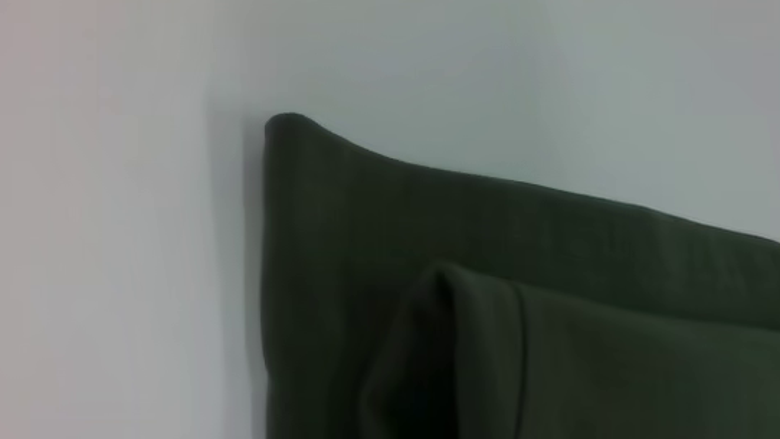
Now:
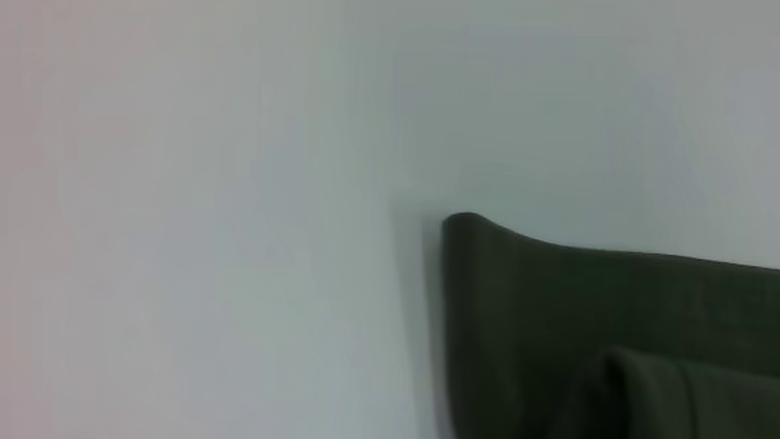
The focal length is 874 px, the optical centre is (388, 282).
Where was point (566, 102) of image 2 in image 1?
[416, 12]
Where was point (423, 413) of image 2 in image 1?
[231, 335]
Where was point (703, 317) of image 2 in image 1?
[548, 247]
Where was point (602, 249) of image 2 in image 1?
[445, 170]
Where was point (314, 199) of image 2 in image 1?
[112, 87]
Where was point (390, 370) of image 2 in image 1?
[195, 286]
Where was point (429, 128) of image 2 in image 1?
[258, 23]
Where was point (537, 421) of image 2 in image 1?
[362, 347]
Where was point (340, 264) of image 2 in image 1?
[140, 163]
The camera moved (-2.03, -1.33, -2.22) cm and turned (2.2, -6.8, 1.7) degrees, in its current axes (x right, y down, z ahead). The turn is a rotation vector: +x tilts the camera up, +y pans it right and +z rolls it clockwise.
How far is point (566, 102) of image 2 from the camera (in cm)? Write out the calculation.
Same point in image 1: (416, 12)
Lens distortion: small
With the camera's turn undone = (416, 12) rotated by (-2.2, 6.8, -1.7) degrees = (512, 44)
Shift in y = 44 - 102 = -58 px
Pixels from centre = 44 - 282 = -238 px
Depth = (focal length * move down - pixels from centre * move ahead) / shift = (874 * (-1.33) - (-238) * (-2.22)) / (-58) = (-1162.42 - 528.36) / (-58) = -1690.78 / (-58) = 29.2 cm
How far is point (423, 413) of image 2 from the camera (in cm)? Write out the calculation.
Same point in image 1: (231, 335)
Lens distortion: small
With the camera's turn undone = (231, 335) rotated by (-2.2, 6.8, -1.7) degrees = (338, 371)
Shift in x = 338 - 423 = -85 px
Pixels from centre = 338 - 388 = -50 px
Depth = (focal length * move right - pixels from centre * move ahead) / shift = (874 * (-2.03) - (-50) * (-2.22)) / (-85) = (-1774.22 - 111) / (-85) = -1885.22 / (-85) = 22.2 cm
